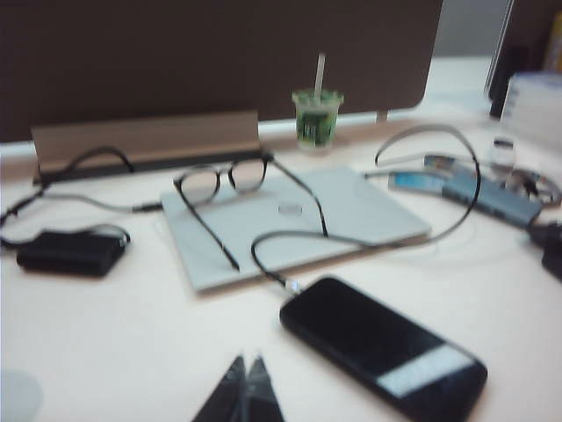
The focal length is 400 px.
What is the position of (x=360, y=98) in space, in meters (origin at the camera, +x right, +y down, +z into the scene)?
(0.156, -0.247, 0.866)

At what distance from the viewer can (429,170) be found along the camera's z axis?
2.232 feet

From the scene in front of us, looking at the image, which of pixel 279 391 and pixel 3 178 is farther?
pixel 3 178

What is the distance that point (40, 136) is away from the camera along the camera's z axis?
63.0 cm

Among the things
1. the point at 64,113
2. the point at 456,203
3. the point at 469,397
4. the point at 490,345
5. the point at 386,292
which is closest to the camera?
the point at 469,397

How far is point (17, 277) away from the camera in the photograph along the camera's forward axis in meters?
0.41

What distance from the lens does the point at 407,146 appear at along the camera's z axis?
784 millimetres

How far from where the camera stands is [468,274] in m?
0.44

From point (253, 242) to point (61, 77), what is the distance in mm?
442

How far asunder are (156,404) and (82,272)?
0.18 m

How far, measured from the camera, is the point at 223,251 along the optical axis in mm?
409

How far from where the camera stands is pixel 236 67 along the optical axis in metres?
0.73

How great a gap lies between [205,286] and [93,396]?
129 millimetres

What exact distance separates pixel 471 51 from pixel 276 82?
8.884 ft

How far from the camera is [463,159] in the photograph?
72.7 cm

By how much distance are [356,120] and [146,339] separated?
71.9 cm

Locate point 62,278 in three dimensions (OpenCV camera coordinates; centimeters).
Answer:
(-22.9, 6.7, 40.6)

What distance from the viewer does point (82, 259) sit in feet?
1.32

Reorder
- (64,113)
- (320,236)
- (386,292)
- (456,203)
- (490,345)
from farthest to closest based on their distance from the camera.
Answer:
(64,113), (456,203), (320,236), (386,292), (490,345)

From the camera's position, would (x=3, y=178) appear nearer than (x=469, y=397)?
No

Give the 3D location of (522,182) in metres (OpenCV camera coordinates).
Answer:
(0.353, -0.045, 0.607)

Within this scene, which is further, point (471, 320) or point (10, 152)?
point (10, 152)
